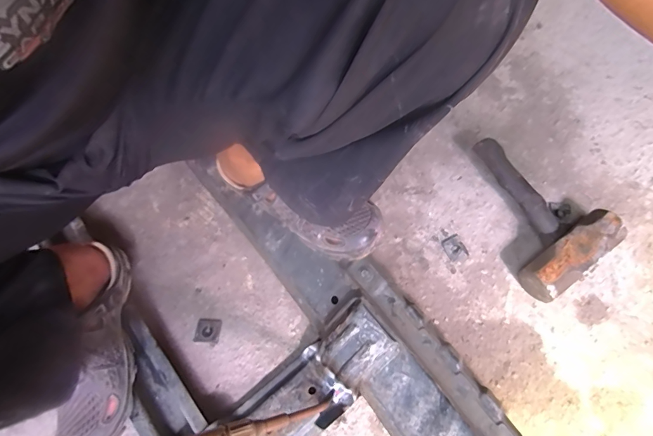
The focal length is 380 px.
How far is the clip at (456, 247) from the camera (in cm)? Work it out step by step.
Opposite edges: (447, 236), (462, 260)
Actual size across the line of sight ≈ 4.4 cm
Apparent size = √((462 - 447)² + (260 - 236)²) = 28 px
Distance = focal length · actual size / apparent size = 380 · 4.4 / 28 = 59.7 cm
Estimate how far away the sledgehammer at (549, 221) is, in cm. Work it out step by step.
Opposite edges: (475, 143), (587, 269)
Actual size across the line of sight ≈ 25.9 cm
Apparent size = √((587 - 475)² + (269 - 143)²) = 169 px
Distance = focal length · actual size / apparent size = 380 · 25.9 / 169 = 58.2 cm
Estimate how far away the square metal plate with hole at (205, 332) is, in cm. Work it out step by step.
Opposite edges: (195, 331), (220, 330)
Actual size across the line of sight ≈ 3.7 cm
Apparent size = √((220 - 195)² + (331 - 330)²) = 25 px
Distance = focal length · actual size / apparent size = 380 · 3.7 / 25 = 56.2 cm
